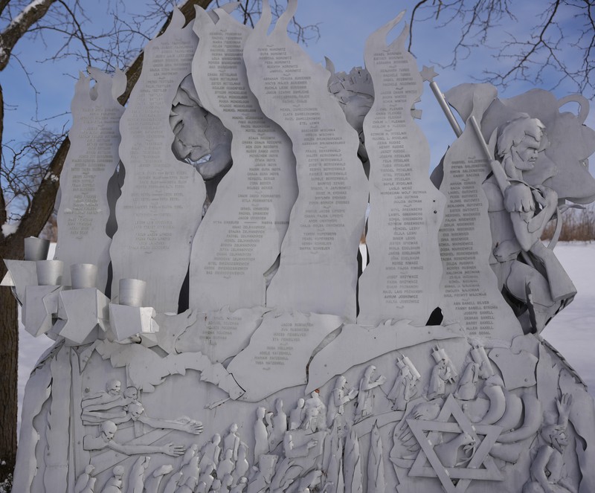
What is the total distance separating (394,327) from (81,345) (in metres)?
2.73

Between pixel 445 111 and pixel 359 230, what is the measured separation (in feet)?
4.49

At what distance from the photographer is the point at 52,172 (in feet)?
24.4

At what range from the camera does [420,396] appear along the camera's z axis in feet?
16.6

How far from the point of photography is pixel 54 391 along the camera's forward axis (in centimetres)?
539

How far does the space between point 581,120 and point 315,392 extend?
3351 millimetres

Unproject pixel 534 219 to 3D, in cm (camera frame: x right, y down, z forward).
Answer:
(199, -23, 524)

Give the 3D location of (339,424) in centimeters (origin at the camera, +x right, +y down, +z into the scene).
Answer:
(34, 145, 506)

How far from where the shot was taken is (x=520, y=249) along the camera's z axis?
17.6ft

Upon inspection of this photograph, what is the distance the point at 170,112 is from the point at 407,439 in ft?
11.9

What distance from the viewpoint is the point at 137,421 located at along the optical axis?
5273mm

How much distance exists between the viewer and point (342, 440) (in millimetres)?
5055

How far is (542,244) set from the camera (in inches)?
209

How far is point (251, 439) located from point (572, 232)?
11055 mm

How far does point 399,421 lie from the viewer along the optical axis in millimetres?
5055

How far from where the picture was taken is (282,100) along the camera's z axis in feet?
18.5

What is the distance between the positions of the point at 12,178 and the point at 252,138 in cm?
383

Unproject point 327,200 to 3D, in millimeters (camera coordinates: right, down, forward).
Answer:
(264, -404, 5461)

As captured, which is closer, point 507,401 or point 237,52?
point 507,401
